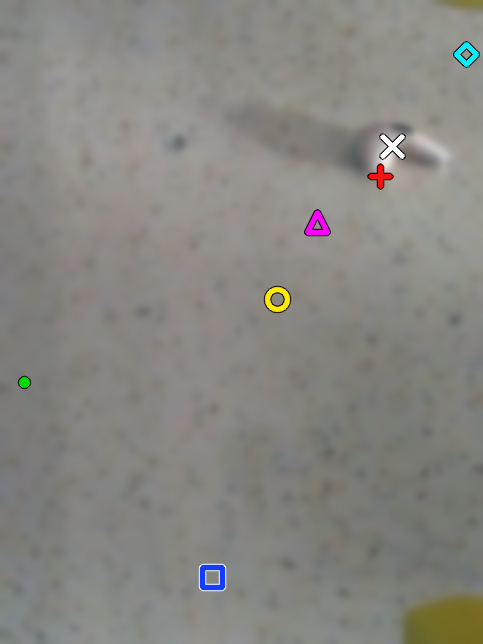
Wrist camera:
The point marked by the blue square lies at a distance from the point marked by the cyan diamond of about 0.21 m.
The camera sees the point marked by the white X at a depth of 0.23 m.
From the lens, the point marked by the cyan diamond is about 0.25 m away.
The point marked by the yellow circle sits 0.23 m from the camera.
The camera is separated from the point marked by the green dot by 0.23 m.
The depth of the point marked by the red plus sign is 0.24 m.
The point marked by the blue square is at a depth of 0.21 m.
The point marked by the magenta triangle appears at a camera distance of 0.24 m.
